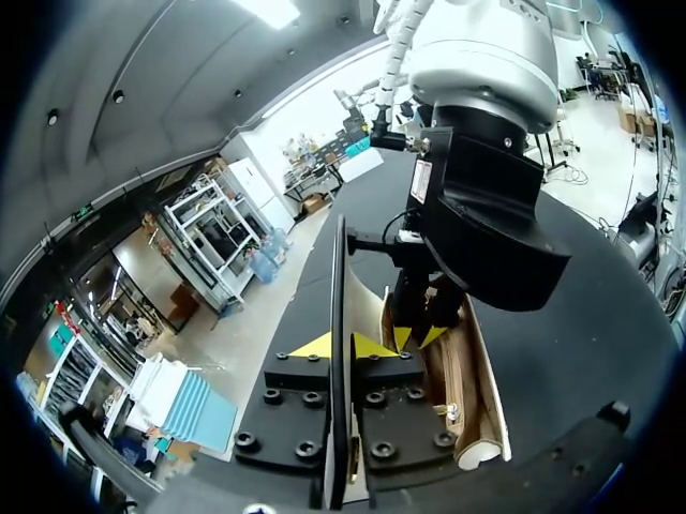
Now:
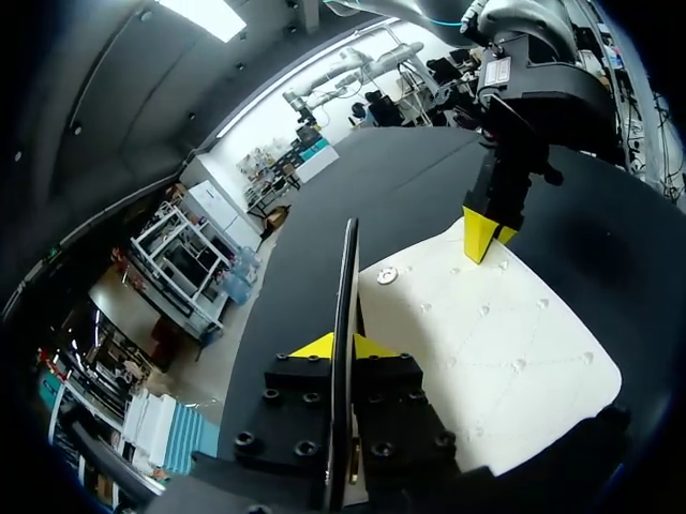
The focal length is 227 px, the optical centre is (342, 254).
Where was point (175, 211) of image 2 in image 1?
[212, 184]
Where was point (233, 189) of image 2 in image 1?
[272, 169]
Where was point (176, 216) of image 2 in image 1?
[213, 190]
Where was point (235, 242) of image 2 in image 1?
[268, 222]
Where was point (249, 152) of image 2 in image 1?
[293, 136]
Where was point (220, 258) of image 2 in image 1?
[251, 235]
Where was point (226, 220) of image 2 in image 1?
[262, 199]
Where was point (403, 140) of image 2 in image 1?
hidden
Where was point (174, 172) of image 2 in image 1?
[215, 146]
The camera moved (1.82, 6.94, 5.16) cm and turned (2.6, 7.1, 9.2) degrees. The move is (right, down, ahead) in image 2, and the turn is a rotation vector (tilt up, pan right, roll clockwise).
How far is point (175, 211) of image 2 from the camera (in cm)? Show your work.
Match in image 1: (212, 184)
Lens distortion: too large to triangulate
Depth ≈ 313.2 cm
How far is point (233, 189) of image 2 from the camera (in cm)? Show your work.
Match in image 1: (272, 169)
Lens distortion: too large to triangulate
Depth ≈ 493.1 cm
